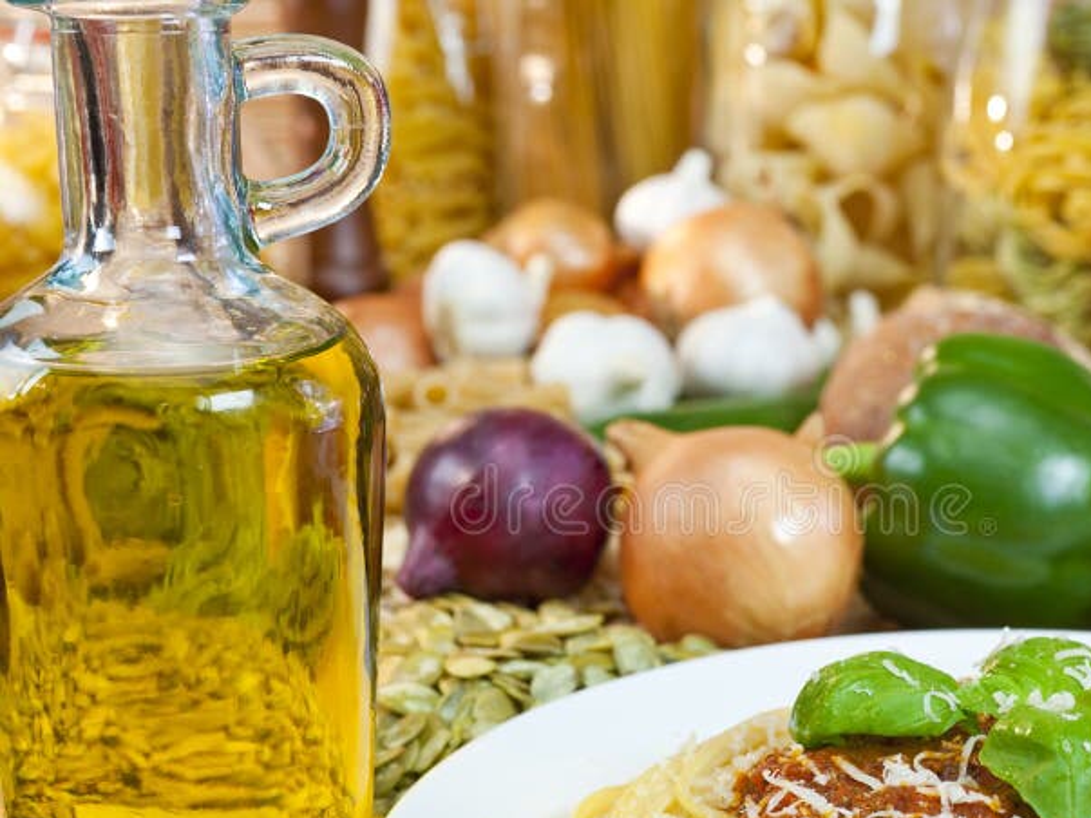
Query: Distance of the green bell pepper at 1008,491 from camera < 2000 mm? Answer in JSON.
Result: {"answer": true}
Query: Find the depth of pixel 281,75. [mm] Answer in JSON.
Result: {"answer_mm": 624}
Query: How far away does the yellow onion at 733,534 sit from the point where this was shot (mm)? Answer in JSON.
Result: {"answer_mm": 769}
